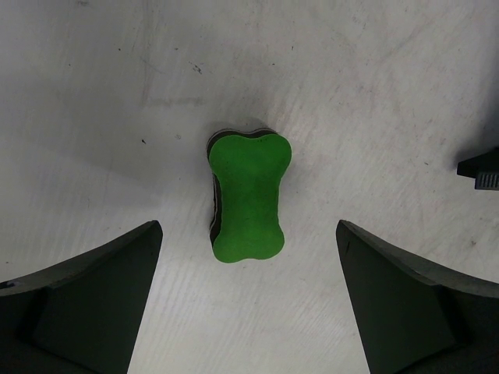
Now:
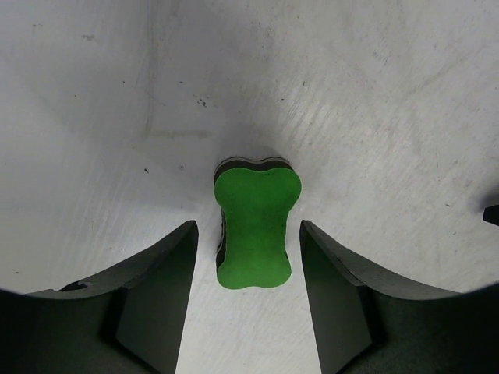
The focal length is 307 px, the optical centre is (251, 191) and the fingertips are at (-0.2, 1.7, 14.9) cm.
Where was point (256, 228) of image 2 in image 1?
[251, 196]
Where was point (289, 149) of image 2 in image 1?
[281, 114]
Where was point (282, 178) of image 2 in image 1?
[274, 143]
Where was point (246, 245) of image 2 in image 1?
[241, 214]
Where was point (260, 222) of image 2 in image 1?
[254, 190]
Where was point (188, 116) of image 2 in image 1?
[184, 83]
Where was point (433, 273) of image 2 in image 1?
[417, 232]
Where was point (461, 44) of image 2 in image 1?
[428, 9]
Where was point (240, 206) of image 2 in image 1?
[235, 173]
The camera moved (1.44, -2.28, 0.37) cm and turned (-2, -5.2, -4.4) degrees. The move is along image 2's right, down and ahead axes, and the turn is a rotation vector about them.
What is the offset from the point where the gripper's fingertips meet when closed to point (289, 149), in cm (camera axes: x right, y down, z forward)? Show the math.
Same point in image 1: (281, 114)
Lens distortion: small
Without the rotation = (281, 114) rotated by (2, 5.2, 4.4) degrees = (316, 105)
Disparity in y = 105 - 149 = -44 px
Pixels from centre = 105 - 191 = -86 px
Depth = (focal length * move down - pixels from centre * move ahead) / disparity = (307 * (-2.28) - (-86) * 0.37) / (-44) = (-699.96 - (-31.82)) / (-44) = -668.14 / (-44) = 15.2 cm
Right of the camera = (x - centre x) * depth / focal length = (289 - 251) * 15.2 / 307 = 1.9 cm
Down from the camera = (y - centre y) * depth / focal length = (149 - 191) * 15.2 / 307 = -2.1 cm
Offset = (right, down, depth) - fingertips = (1.9, -2.1, 15.2) - (-0.2, 1.7, 14.9) = (2.1, -3.8, 0.3) cm
Would closing now pinch that exact spot? no
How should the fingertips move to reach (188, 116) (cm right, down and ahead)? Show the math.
Same point in image 1: (184, 83)
Lens distortion: small
Without the rotation = (184, 83) rotated by (2, 5.2, 4.4) degrees = (221, 69)
Disparity in y = 69 - 116 = -47 px
Pixels from centre = 69 - 191 = -122 px
Depth = (focal length * move down - pixels from centre * move ahead) / disparity = (307 * (-2.28) - (-122) * 0.37) / (-47) = (-699.96 - (-45.14)) / (-47) = -654.82 / (-47) = 13.9 cm
Right of the camera = (x - centre x) * depth / focal length = (188 - 251) * 13.9 / 307 = -2.9 cm
Down from the camera = (y - centre y) * depth / focal length = (116 - 191) * 13.9 / 307 = -3.4 cm
Offset = (right, down, depth) - fingertips = (-2.9, -3.4, 13.9) - (-0.2, 1.7, 14.9) = (-2.7, -5.1, -1.0) cm
Would closing now pinch that exact spot? no
